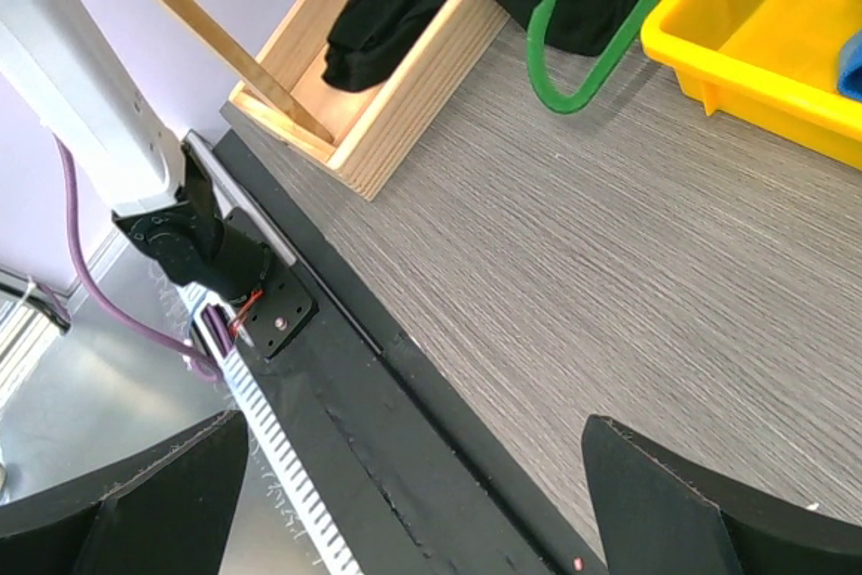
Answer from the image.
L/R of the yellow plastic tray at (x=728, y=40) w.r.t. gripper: right
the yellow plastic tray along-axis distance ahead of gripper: 32.6 centimeters
